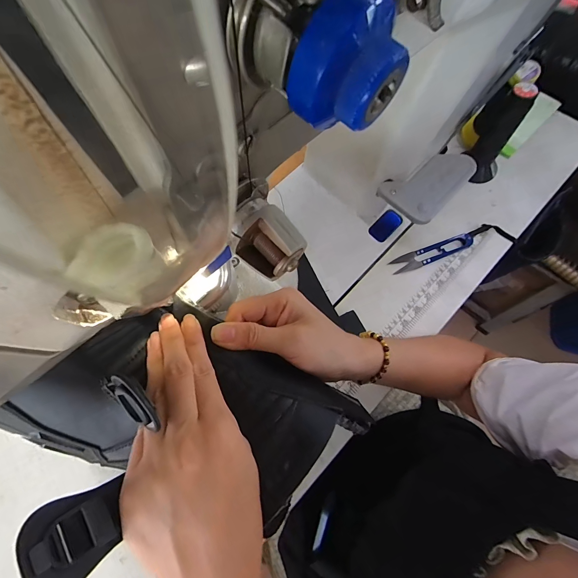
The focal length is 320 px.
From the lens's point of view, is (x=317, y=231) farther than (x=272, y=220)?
Yes

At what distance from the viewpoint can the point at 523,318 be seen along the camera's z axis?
4.054 feet

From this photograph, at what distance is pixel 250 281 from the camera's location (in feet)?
1.363

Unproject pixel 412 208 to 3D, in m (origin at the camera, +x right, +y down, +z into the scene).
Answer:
(0.142, -0.092, 0.369)

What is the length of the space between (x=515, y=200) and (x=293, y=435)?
0.519 meters

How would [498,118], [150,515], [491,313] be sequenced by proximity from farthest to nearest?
[491,313] > [498,118] > [150,515]

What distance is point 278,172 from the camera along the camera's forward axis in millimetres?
502

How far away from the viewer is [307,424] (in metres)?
0.215

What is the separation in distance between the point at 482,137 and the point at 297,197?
0.289 m

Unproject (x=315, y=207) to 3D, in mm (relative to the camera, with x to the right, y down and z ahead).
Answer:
(39, -119, 468)

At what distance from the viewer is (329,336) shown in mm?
238

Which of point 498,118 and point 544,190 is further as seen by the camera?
point 544,190

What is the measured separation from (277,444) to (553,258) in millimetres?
992

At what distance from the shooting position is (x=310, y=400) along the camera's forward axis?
0.746 ft

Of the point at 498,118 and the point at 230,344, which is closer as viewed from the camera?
the point at 230,344

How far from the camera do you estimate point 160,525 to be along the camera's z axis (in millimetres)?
154

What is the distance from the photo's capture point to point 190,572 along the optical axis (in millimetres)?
152

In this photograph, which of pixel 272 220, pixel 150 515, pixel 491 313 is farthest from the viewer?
pixel 491 313

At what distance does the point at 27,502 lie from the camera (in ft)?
1.194

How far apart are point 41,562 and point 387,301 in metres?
0.394

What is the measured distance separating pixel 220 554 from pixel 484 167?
1.931 ft

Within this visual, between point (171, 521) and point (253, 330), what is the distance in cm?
11.3

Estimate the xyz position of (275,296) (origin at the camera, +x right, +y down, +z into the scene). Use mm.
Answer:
(-10, 5, 236)
